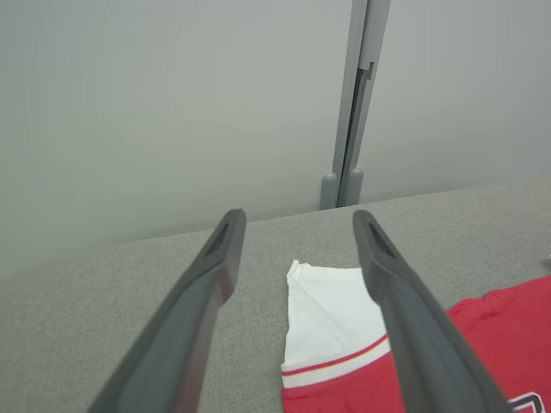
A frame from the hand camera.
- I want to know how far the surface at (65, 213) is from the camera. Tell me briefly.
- Looks like 65.0 cm.
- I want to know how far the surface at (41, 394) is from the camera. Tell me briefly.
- Looks like 26.7 cm.
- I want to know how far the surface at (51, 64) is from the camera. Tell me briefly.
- Looks like 45.6 cm.
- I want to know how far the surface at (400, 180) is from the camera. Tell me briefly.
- Looks like 78.5 cm.
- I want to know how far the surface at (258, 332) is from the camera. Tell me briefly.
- Looks like 28.7 cm.
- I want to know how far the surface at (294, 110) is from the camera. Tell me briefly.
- Looks like 57.9 cm.
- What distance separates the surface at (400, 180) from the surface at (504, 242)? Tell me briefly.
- Estimated: 45.9 cm.
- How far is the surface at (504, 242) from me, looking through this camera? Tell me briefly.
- Roughly 34.7 cm.
